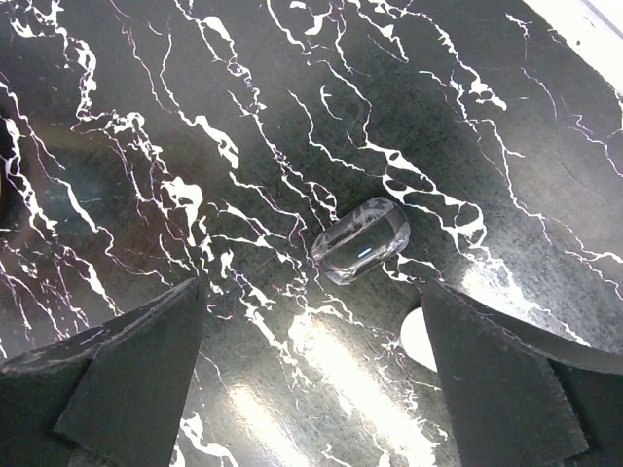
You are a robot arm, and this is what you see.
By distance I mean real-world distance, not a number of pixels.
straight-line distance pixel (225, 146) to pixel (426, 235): 16.5 cm
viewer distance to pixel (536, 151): 23.6 cm
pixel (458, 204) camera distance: 25.2 cm
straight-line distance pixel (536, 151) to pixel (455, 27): 9.4 cm
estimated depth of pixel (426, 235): 25.9 cm
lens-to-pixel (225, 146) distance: 29.4 cm
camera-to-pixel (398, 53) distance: 25.2 cm
